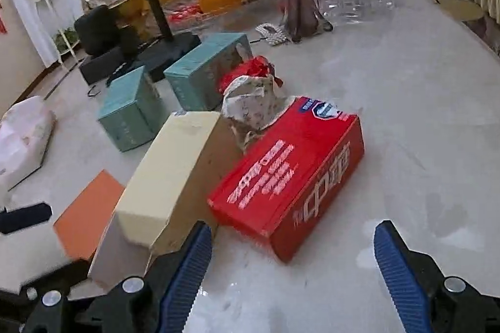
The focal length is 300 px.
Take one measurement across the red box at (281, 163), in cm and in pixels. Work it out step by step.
Physical size ≈ 6.3 cm
Edges: (251, 142), (333, 201)
Apparent size = √((333 − 251)² + (201 − 142)²) = 101 px
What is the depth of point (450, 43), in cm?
30.9
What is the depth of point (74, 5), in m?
2.375
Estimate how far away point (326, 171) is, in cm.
17.3
